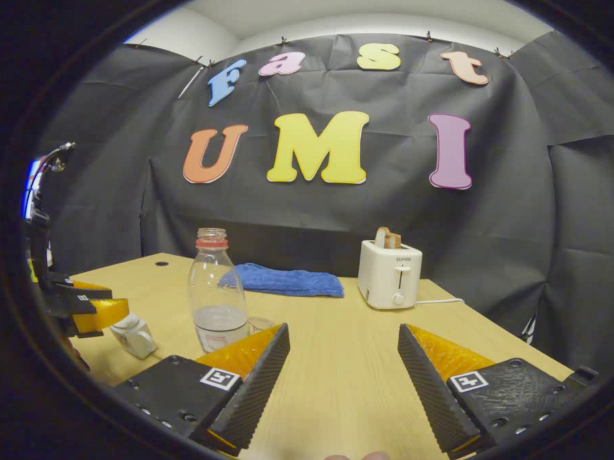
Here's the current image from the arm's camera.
**For the spot at (194, 230) and the bottle at (215, 298), which is farther from the camera?**
the spot at (194, 230)

**depth of the spot at (205, 231)**
19.2 cm

**For this image, determine the depth of the spot at (305, 356).**
28.2 cm

**Judge whether the spot at (235, 97) lies more than 36 cm away from the camera.**
yep

